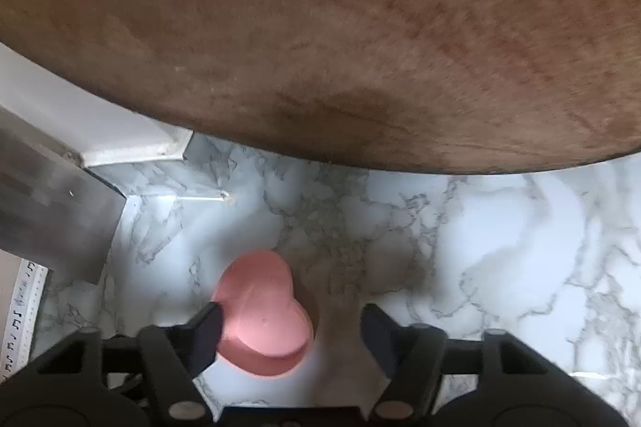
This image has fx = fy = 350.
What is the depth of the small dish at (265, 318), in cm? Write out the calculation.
Physical size ≈ 7.3 cm
Opposite edges: (232, 261), (281, 375)
Size in the image = √((281 − 232)² + (375 − 261)²) = 124 px
Distance from the camera = focal length × physical size ÷ size in the image = 350 × 7.3 ÷ 124 = 20.6 cm
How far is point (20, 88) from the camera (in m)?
0.18
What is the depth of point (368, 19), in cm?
9.8
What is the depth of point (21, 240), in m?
0.23
